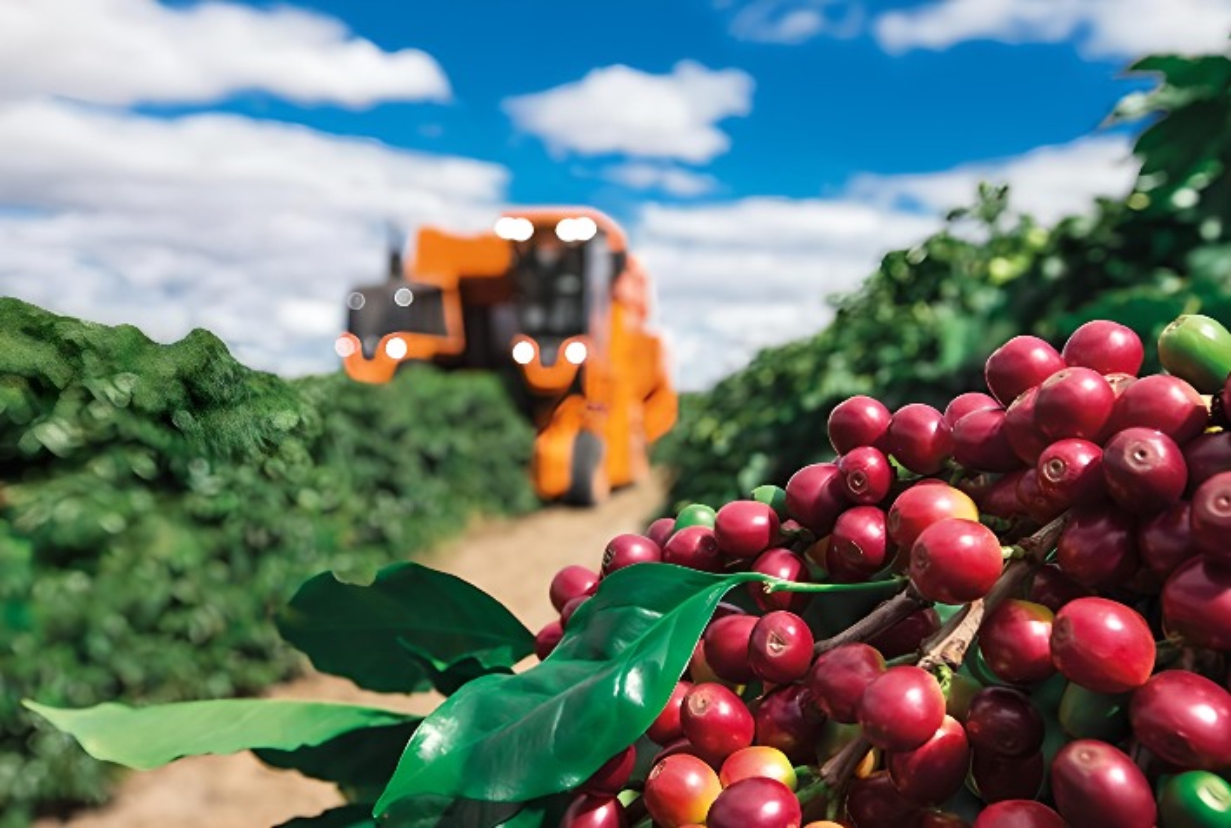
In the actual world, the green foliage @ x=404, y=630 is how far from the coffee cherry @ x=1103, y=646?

approx. 5.7 inches

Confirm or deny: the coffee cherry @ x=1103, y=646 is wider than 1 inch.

no

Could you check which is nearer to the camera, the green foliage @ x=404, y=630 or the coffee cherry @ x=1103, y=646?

the coffee cherry

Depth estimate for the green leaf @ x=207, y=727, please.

approx. 13.2 inches

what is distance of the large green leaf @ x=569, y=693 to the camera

approx. 10.8 inches

